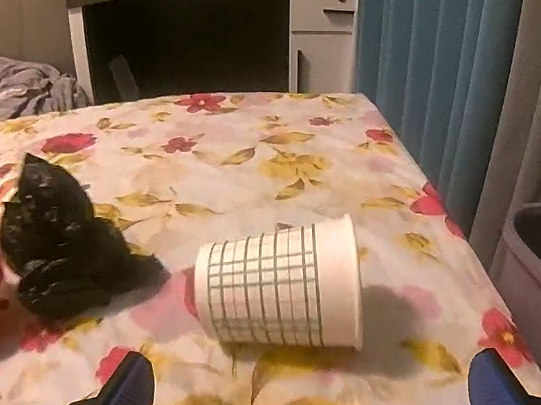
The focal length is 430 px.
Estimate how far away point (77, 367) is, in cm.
20.5
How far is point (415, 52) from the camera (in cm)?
79.0
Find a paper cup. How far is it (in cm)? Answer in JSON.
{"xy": [281, 282], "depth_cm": 19.4}
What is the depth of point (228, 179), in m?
0.373
